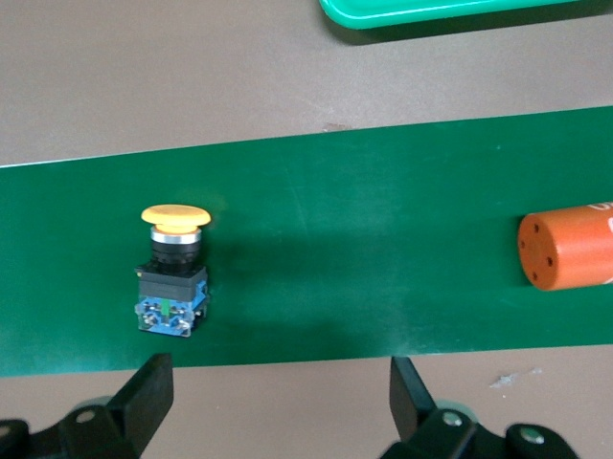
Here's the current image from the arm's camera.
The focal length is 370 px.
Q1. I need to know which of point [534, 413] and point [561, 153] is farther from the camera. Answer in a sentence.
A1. From the camera's viewpoint, the farther of point [534, 413] and point [561, 153] is point [534, 413].

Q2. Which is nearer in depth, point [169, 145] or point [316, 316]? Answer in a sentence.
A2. In the comparison between point [169, 145] and point [316, 316], the closer to the camera is point [316, 316].

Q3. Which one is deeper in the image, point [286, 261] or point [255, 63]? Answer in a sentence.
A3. Looking at point [255, 63] and point [286, 261], the one further back is point [255, 63].

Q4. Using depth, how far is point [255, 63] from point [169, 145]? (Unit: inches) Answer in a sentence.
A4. The straight-line distance between point [255, 63] and point [169, 145] is 4 inches.

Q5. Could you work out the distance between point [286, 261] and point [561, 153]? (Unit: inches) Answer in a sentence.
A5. The real-world distance between point [286, 261] and point [561, 153] is approximately 7 inches.

